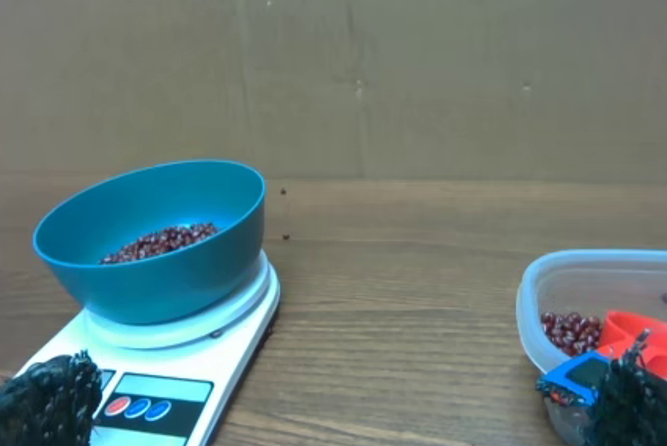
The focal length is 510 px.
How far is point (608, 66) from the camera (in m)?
0.54
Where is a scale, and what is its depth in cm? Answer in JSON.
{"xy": [172, 364], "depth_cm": 34.0}
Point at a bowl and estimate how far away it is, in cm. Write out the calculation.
Pixel: (154, 290)
Endpoints: (55, 275), (263, 212)
Apparent size = √((263 - 55)² + (275 - 212)²) = 217 px
Real size ≈ 13.8 cm
Depth = focal length · real size / apparent size = 510 · 13.8 / 217 = 32.4 cm
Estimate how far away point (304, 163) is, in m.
0.67
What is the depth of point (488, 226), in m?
0.52
